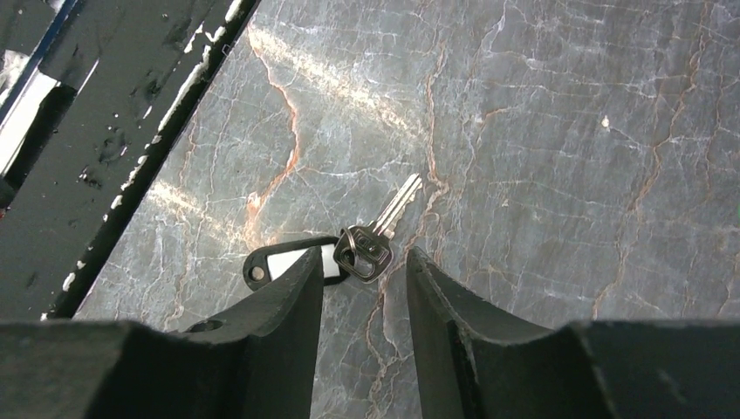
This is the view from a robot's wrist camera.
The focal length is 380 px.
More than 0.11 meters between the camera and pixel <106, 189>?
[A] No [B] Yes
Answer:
B
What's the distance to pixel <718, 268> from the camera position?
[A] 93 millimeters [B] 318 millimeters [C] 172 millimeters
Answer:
C
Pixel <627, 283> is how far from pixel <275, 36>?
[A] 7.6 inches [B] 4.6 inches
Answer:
A
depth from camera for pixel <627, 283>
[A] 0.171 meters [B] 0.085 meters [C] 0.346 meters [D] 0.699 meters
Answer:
A
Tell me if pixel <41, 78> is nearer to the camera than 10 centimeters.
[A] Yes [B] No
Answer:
B
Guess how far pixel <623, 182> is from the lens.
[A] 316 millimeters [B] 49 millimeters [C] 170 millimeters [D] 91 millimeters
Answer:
C
